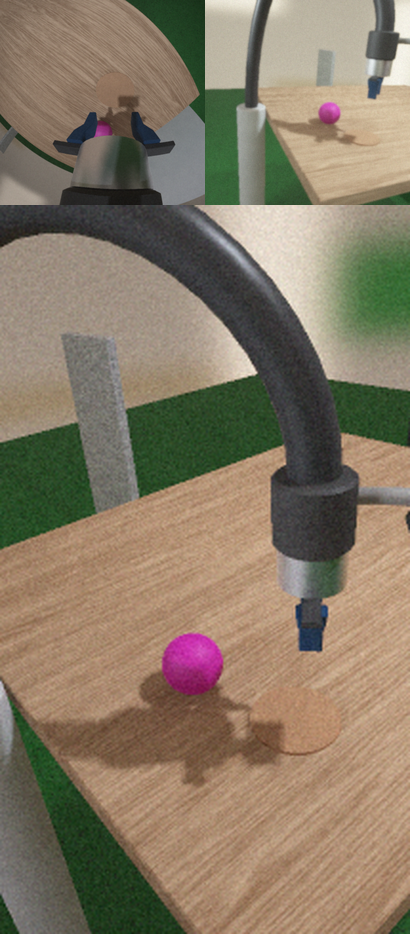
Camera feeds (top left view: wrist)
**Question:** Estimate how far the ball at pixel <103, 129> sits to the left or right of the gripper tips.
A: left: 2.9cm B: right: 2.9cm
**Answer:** A

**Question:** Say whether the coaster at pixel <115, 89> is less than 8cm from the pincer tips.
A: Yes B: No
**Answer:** B

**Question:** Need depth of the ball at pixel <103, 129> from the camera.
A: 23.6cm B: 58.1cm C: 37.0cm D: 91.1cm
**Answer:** A

